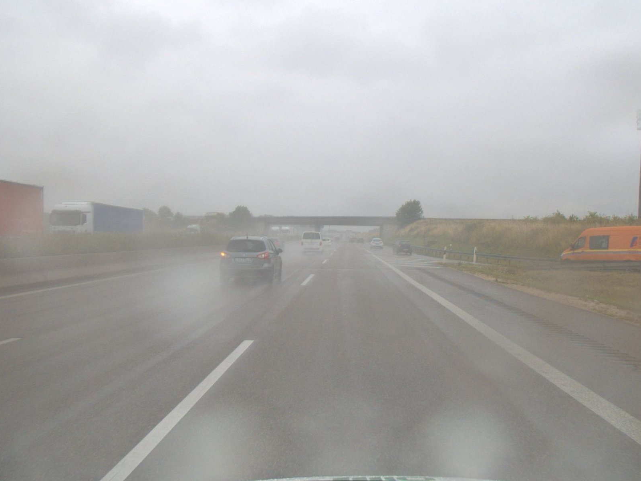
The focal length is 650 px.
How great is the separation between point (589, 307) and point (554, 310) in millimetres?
1494

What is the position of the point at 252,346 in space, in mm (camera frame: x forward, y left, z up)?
(9475, 989, -1461)

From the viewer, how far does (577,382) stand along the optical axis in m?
6.90

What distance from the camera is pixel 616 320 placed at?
12.3 m

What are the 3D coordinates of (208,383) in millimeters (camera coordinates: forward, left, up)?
(6782, 1166, -1412)

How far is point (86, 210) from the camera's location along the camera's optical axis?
53962 mm

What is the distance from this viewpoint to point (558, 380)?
7001mm

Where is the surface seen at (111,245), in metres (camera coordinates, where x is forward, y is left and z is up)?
(28.28, 8.99, -0.19)

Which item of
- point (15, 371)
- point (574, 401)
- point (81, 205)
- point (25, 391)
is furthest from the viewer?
point (81, 205)

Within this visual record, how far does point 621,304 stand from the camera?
16259 mm

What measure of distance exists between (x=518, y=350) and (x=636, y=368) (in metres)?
1.65

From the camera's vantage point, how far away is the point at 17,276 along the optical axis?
64.3 ft

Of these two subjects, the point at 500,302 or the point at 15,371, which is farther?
the point at 500,302

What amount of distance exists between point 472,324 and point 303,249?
1680 inches

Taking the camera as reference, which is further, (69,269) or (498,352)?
(69,269)

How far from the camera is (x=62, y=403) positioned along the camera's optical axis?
6074mm

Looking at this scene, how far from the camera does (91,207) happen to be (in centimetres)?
5493

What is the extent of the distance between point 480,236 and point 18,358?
66.6 meters

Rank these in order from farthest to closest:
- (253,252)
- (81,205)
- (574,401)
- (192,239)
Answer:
(81,205) → (192,239) → (253,252) → (574,401)

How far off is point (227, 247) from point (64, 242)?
321 inches

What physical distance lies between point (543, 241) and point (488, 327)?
154 ft

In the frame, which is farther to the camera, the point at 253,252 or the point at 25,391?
the point at 253,252

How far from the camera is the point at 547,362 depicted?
8030 millimetres
